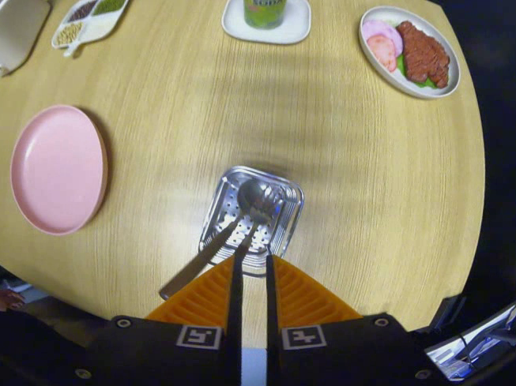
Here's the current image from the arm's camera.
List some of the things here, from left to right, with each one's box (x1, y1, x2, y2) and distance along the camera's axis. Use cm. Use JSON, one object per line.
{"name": "pink plate", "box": [10, 105, 107, 235], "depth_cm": 30.3}
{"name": "metal ladle", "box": [159, 179, 281, 299], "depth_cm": 29.1}
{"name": "metal tray", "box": [198, 166, 304, 277], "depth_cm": 28.9}
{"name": "white divided dish", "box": [359, 6, 461, 99], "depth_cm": 33.9}

